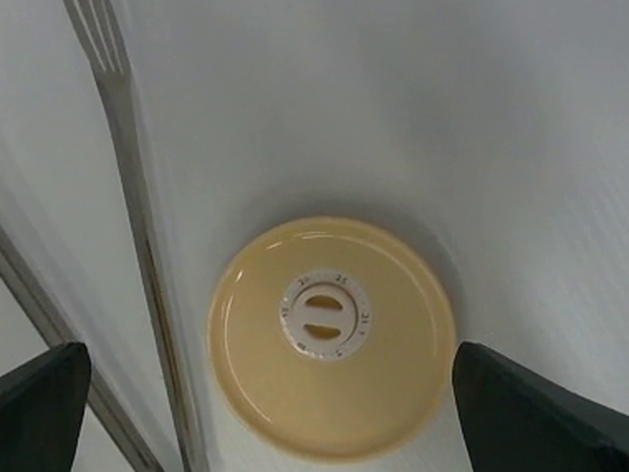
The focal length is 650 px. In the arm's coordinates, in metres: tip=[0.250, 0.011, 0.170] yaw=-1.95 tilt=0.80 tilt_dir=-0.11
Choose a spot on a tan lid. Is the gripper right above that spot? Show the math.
Tan lid: at (331, 338)
Where the gripper would land: (360, 283)
Error right in the image ≈ -0.013 m
Error up in the image ≈ -0.026 m
Image right, in the arm's axes = (cos(yaw), sin(yaw)) = (cos(-1.95), sin(-1.95)) = (-0.370, -0.929)
Image up, in the arm's axes = (-sin(yaw), cos(yaw)) = (0.929, -0.370)
Move = error right × image right + error up × image up = -0.013 × (-0.370, -0.929) + (-0.026) × (0.929, -0.370) = (-0.019, 0.022) m
Target = tip + move = (0.250, 0.011) + (-0.019, 0.022) = (0.231, 0.033) m
Distance to move = √((-0.019)² + 0.022²) = 0.029 m
Lined up (within 0.02 m)? 0.029 ≥ 0.02, so no
